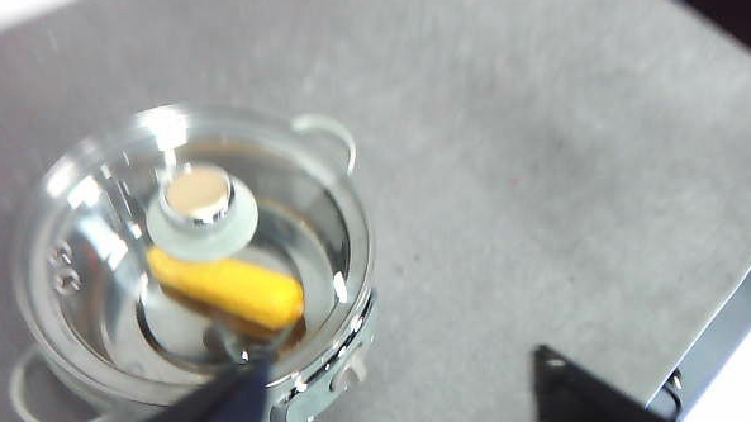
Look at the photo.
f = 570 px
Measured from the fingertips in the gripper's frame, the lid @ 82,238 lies 23.1 cm left, 6.8 cm down and 28.2 cm forward.
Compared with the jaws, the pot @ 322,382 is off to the left.
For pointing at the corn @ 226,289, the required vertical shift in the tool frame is down.
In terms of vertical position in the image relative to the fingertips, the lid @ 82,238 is further up.
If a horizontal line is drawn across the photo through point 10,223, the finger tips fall below it.
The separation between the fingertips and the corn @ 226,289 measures 36.1 cm.
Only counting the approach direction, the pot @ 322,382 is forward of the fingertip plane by 23.4 cm.
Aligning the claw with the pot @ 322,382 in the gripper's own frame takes 5.5 cm left and 15.8 cm down.
